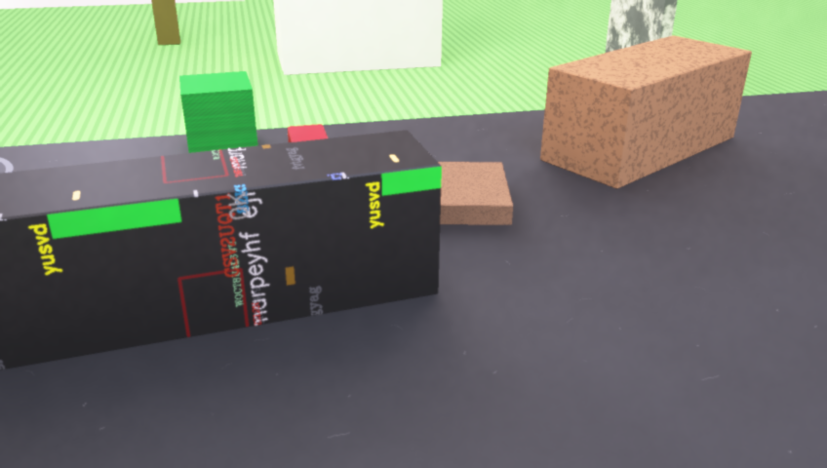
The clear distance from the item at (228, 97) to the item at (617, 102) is 20.4 centimeters.
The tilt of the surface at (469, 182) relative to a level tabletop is 0 deg.
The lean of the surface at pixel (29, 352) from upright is 0 deg.
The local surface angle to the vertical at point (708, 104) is 0 deg.
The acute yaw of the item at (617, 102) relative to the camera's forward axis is 49 deg.
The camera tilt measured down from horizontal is 28 deg.
